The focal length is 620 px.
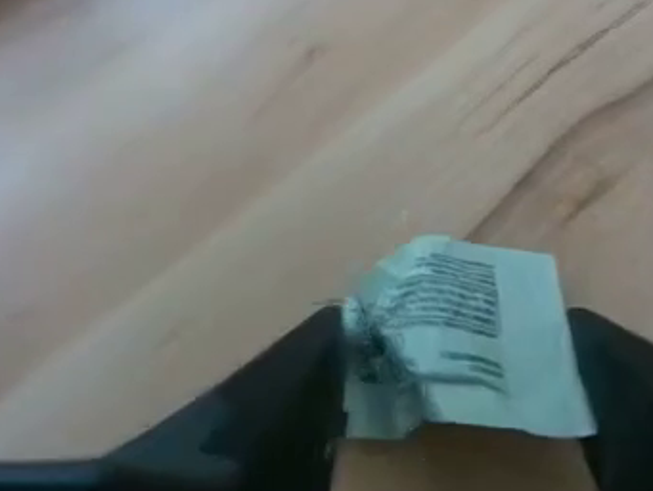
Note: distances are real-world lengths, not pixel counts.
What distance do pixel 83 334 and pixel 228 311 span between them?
0.098 ft

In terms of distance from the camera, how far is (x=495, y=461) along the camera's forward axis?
110 mm

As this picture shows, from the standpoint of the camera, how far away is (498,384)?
0.317ft

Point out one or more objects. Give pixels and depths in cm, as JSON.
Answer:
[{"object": "packet", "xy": [456, 367], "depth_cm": 9.8}]

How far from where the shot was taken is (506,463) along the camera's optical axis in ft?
0.358

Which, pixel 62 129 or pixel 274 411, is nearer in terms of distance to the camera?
pixel 274 411

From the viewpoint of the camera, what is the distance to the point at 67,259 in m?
0.134

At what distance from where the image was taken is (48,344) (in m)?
0.131

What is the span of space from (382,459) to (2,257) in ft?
0.290

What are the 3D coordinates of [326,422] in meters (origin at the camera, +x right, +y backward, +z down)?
(0.000, -0.089, 0.025)

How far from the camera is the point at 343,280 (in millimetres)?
122

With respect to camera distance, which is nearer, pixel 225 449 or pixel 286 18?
pixel 225 449

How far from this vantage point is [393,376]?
105 millimetres

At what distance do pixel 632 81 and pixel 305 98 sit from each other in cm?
6.8

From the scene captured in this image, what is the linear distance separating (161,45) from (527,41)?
81 mm

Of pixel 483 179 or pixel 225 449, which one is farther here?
pixel 483 179

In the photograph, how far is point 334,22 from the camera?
0.444 ft

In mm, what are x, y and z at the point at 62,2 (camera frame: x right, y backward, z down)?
(-61, -150, -57)
